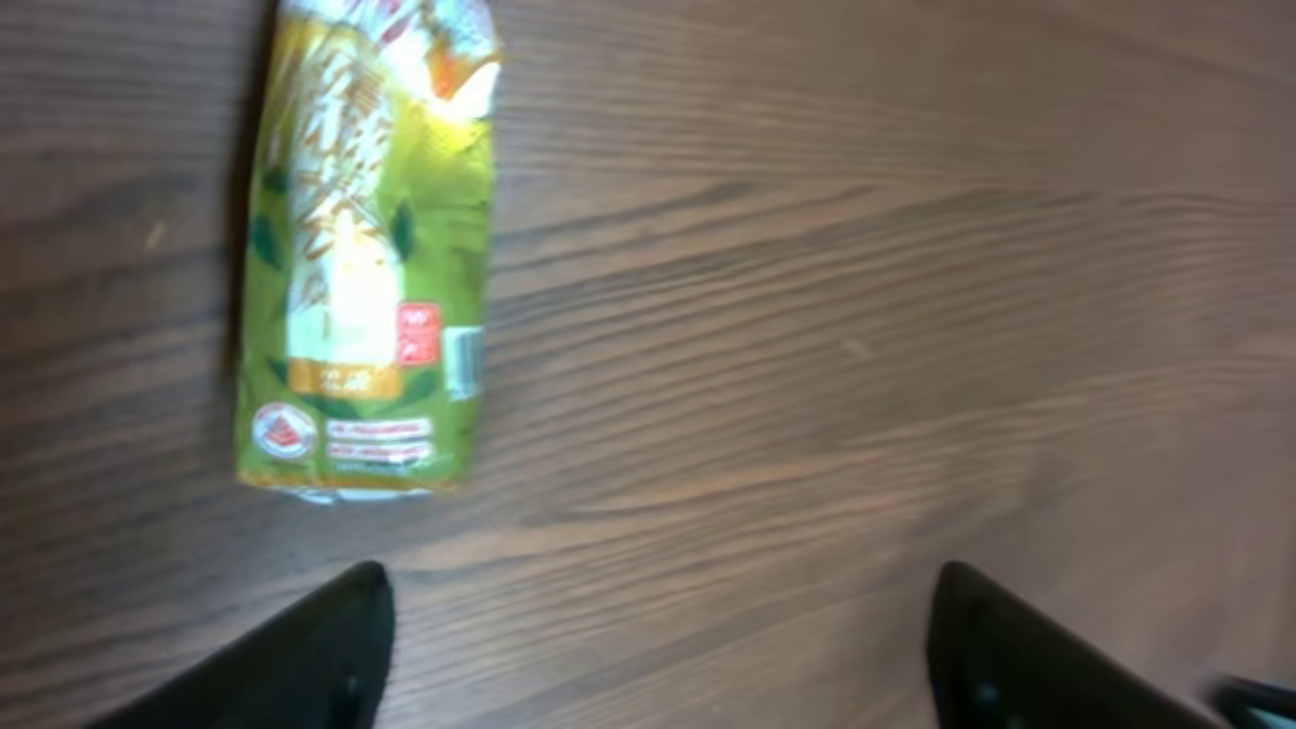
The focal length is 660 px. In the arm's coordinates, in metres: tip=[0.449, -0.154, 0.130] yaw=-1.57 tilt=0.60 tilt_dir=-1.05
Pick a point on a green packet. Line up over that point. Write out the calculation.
Green packet: at (375, 165)
Where the gripper would land: (463, 438)
Offset right in the picture ≈ -0.018 m
Offset up in the picture ≈ 0.070 m
Picture right, in the arm's axes = (cos(yaw), sin(yaw)) = (cos(-1.57), sin(-1.57)) = (0.001, -1.000)
Picture up, in the arm's axes = (-sin(yaw), cos(yaw)) = (1.000, 0.001)
Move = offset right * picture right + offset up * picture up = -0.018 * (0.001, -1.000) + 0.070 * (1.000, 0.001) = (0.070, 0.018) m
Target = tip + move = (0.449, -0.154) + (0.070, 0.018) = (0.519, -0.136) m
Distance to move = sqrt(0.070^2 + 0.018^2) = 0.072 m
Lined up before the move (within 0.02 m)? 0.072 >= 0.02, so no
